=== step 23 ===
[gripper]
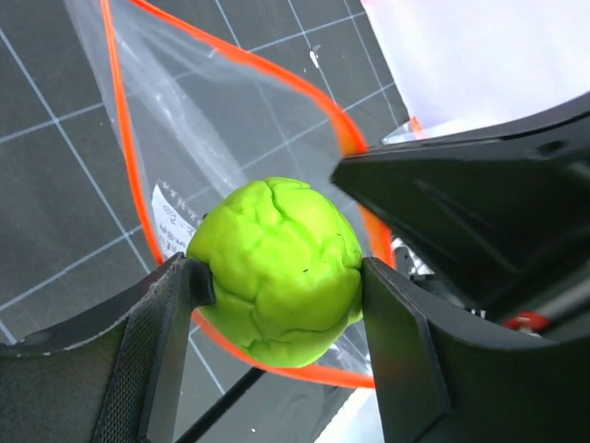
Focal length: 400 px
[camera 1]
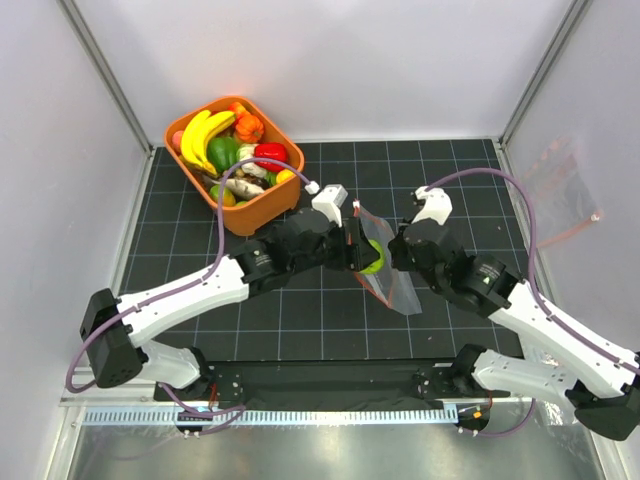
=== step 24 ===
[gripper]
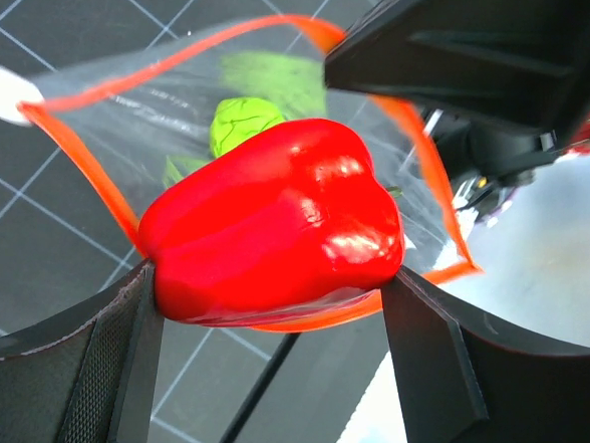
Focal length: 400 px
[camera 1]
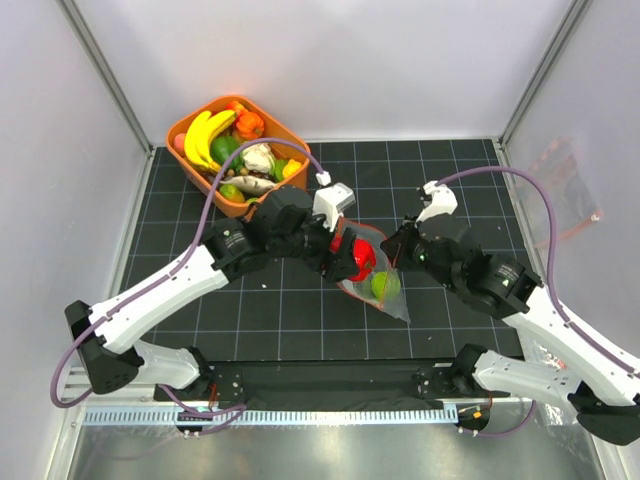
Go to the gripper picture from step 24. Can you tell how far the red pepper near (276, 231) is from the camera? 0.114 m
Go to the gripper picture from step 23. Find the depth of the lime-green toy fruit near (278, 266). 0.125 m
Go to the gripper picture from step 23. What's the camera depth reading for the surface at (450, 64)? 0.585 m
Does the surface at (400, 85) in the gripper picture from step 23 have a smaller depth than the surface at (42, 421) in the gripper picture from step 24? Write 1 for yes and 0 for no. 0
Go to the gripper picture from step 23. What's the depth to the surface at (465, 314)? 0.091 m
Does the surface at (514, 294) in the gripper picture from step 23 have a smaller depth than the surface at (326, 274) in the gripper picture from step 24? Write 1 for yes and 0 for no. 0
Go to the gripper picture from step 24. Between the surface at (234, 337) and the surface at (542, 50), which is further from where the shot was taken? The surface at (234, 337)
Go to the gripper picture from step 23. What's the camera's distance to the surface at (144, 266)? 0.347 m
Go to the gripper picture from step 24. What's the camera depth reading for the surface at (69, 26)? 0.365 m
